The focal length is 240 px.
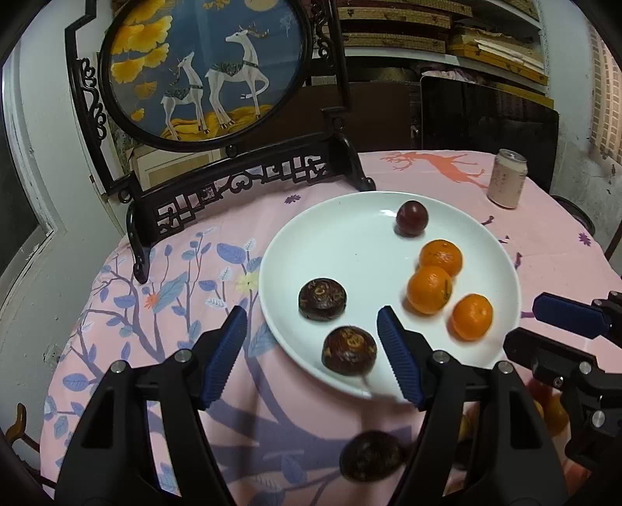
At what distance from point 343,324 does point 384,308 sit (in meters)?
0.093

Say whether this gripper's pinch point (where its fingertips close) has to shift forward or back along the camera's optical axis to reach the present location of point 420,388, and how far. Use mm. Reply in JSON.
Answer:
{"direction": "back", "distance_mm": 67}

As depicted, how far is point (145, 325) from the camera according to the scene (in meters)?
0.221

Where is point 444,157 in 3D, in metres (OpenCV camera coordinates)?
(0.310, -0.208, 0.467)

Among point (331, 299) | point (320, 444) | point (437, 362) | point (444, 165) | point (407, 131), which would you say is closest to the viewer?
point (437, 362)

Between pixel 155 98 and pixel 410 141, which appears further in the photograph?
pixel 410 141

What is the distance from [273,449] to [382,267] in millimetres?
200

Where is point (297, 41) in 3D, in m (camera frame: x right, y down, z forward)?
(-0.020, -0.302, 0.257)

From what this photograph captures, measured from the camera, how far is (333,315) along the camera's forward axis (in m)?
0.194

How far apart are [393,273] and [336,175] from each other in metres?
0.241

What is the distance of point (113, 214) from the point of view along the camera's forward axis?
3.177ft

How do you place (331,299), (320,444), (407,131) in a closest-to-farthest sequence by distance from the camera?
(320,444) < (331,299) < (407,131)

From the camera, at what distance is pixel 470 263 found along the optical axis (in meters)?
0.223

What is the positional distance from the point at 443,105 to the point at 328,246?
0.963 m

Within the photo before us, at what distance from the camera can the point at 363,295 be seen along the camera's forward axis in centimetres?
22.0

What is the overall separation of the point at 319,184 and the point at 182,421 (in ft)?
1.310

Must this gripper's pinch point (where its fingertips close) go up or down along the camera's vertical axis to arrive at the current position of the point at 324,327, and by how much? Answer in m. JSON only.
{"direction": "down", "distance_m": 0.034}

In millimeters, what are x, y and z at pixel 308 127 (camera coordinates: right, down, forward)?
(-11, -529, 973)

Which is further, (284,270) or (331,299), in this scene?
(284,270)

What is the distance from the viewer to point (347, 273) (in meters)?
0.243

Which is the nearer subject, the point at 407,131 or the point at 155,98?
the point at 155,98

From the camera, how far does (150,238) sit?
0.326 m

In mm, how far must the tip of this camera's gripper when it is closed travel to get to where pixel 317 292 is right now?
67

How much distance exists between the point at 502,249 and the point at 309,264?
217 mm

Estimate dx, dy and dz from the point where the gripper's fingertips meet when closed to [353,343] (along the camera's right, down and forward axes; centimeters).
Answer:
(3.0, 3.3, 2.6)

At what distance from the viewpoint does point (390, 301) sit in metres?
0.209

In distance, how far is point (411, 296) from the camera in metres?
0.184
